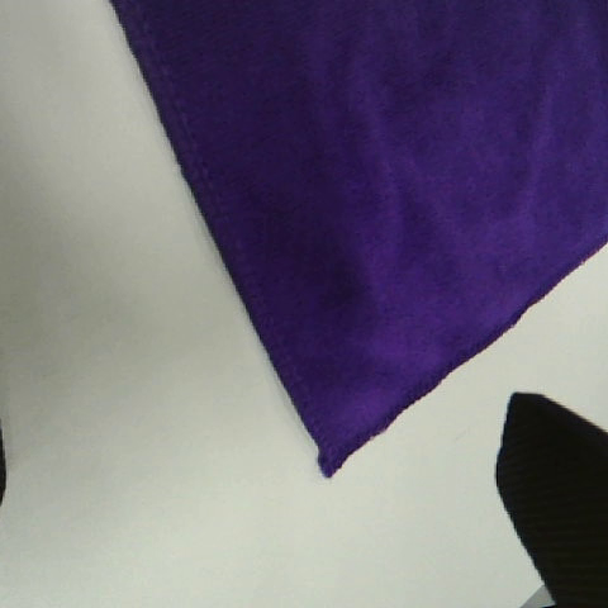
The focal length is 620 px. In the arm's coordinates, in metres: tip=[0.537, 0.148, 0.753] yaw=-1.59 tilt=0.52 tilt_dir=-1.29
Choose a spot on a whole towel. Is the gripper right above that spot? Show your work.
Whole towel: at (403, 167)
Spot straight below the gripper: (185, 384)
Gap right in the image ~ 0.066 m
Gap up in the image ~ 0.050 m
Image right, in the arm's axes = (cos(yaw), sin(yaw)) = (cos(-1.59), sin(-1.59)) = (-0.019, -1.000)
Image up, in the arm's axes = (-sin(yaw), cos(yaw)) = (1.000, -0.019)
Move = gap right * image right + gap up * image up = 0.066 * (-0.019, -1.000) + 0.050 * (1.000, -0.019) = (0.049, -0.067) m
Target = tip + move = (0.537, 0.148) + (0.049, -0.067) = (0.586, 0.081) m
Length of the move = sqrt(0.049**2 + (-0.067)**2) = 0.083 m
Lined up (within 0.02 m)? 0.083 >= 0.02, so no
